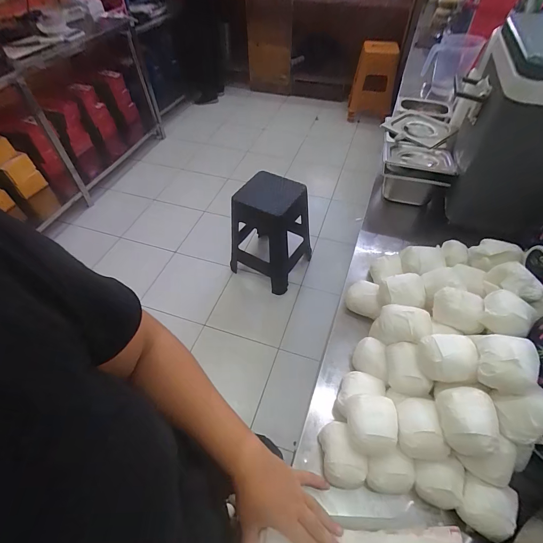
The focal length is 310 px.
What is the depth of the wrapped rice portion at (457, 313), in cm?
53.9
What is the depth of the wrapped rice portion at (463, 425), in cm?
43.0
